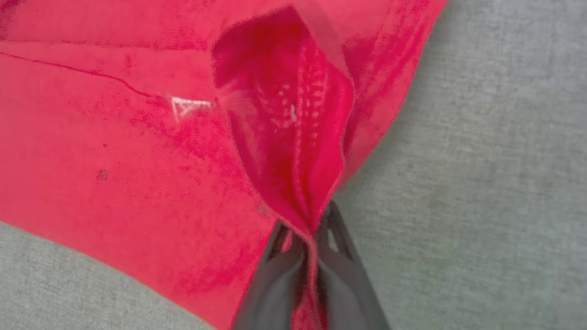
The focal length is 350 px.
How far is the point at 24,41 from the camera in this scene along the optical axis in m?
0.176

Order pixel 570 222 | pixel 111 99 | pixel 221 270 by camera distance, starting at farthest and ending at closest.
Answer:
pixel 111 99 > pixel 221 270 > pixel 570 222

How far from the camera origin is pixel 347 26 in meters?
0.125

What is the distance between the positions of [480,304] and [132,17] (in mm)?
189

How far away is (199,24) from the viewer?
0.153 meters

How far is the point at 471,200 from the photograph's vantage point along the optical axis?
0.117 metres

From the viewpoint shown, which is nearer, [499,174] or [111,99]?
[499,174]

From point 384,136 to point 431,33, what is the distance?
1.69 inches

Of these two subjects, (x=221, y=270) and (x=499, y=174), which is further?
(x=221, y=270)

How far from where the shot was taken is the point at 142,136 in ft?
0.505

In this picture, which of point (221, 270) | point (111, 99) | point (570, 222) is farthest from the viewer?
point (111, 99)

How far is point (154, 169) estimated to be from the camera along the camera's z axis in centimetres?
15.1

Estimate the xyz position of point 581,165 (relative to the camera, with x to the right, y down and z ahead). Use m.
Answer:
(0.098, 0.000, 0.111)

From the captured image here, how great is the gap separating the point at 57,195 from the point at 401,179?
15.5 cm

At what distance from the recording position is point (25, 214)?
16.5cm

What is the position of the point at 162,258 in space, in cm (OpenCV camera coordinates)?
(-5.6, 4.0, 14.5)

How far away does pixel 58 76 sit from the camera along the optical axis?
0.164 meters

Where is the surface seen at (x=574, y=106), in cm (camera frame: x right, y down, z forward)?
(9.8, -2.1, 11.5)

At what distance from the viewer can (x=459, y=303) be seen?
0.114 meters

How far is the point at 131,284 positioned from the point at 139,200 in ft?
0.120

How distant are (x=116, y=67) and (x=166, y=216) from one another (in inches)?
2.78

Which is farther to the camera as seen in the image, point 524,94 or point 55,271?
point 55,271

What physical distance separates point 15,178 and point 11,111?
0.034m
